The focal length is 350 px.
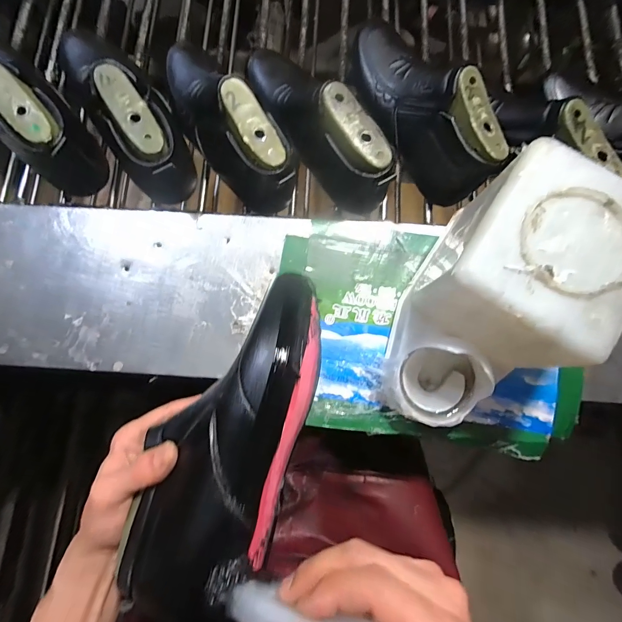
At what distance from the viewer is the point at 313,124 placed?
45.7cm

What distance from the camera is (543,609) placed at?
1058 millimetres

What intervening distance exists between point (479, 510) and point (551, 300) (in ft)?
4.04

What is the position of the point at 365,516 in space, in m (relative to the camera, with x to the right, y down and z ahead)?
(0.076, 0.286, 0.481)

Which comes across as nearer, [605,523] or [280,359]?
[280,359]

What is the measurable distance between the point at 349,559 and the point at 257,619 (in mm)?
64

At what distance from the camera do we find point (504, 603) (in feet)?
3.56

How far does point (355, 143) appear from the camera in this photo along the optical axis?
0.40 metres

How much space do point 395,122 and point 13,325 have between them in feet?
1.85

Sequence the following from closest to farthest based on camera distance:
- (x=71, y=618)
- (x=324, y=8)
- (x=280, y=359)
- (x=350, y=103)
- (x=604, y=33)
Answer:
(x=280, y=359) → (x=71, y=618) → (x=350, y=103) → (x=604, y=33) → (x=324, y=8)

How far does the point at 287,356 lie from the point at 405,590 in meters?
0.15

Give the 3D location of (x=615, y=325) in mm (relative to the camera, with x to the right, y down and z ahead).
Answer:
(227, 11, 257)

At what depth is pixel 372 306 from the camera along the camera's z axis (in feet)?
1.40

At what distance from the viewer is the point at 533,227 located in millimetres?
269

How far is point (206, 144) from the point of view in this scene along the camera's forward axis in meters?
0.48

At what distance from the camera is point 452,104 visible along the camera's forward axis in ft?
1.36

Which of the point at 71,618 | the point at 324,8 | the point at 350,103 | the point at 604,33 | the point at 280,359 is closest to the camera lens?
the point at 280,359

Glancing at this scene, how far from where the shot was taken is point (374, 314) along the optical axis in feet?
1.39

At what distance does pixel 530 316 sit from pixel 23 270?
0.58m

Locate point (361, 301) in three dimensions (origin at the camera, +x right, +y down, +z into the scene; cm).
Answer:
(6.2, -1.1, 42.6)

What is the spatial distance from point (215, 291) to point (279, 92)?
0.928 ft

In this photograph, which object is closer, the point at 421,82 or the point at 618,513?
the point at 421,82

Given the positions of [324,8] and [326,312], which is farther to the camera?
[324,8]
